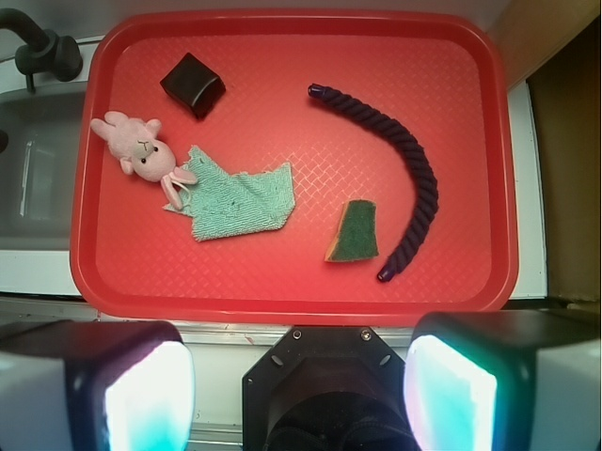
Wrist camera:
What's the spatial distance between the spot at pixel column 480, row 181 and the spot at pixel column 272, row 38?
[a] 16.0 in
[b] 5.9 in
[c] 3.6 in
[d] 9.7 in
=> d
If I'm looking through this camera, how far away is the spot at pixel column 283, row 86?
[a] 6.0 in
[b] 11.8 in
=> b
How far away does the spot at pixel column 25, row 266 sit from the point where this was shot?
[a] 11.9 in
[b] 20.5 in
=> a
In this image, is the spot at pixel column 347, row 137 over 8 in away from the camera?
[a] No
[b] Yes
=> b
